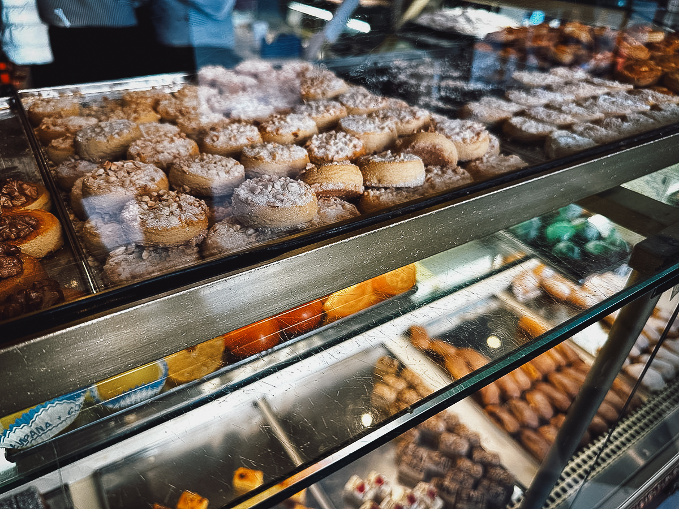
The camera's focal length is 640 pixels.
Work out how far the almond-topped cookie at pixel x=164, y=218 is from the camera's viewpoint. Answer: 414 millimetres
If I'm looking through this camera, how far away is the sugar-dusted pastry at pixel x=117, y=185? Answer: 448 millimetres
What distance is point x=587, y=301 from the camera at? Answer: 480 millimetres
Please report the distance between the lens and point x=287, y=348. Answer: 439 millimetres
